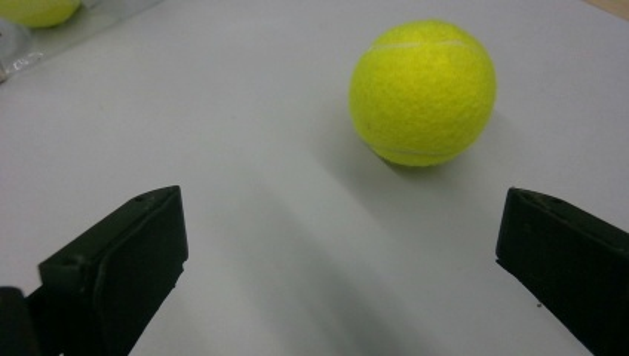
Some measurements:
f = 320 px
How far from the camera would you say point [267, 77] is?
I'd say 21.2 centimetres.
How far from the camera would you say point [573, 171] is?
I'd say 16.6 centimetres.
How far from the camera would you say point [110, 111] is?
I'd say 20.9 centimetres.
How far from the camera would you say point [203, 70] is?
I'd say 21.9 centimetres.
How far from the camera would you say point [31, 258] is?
I'd say 16.7 centimetres.
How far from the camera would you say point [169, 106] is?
I'd say 20.7 centimetres.
